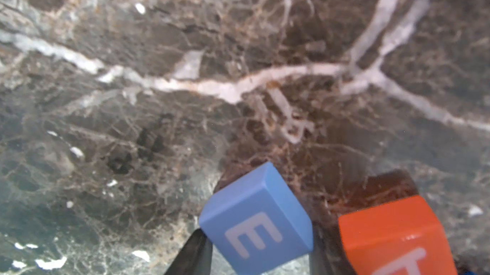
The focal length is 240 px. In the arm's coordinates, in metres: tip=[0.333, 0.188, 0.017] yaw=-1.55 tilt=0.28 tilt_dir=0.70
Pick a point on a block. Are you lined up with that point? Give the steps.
Block: pixel (255, 222)
Spot straight below the gripper: (260, 240)
Gap right in the image ≈ 0.001 m
Gap up in the image ≈ 0.018 m
Image right, in the arm's axes = (cos(yaw), sin(yaw)) = (cos(-1.55), sin(-1.55)) = (0.021, -1.000)
Image up, in the arm's axes = (-sin(yaw), cos(yaw)) = (1.000, 0.021)
Move = gap right · image right + gap up · image up = 0.001 · (0.021, -1.000) + 0.018 · (1.000, 0.021) = (0.018, -0.001) m
Goal = tip + move = (0.333, 0.188) + (0.018, -0.001) = (0.351, 0.187) m
Length of the move = √(0.018² + (-0.001)²) = 0.018 m
Lined up (within 0.02 m)? 0.018 < 0.02, so yes
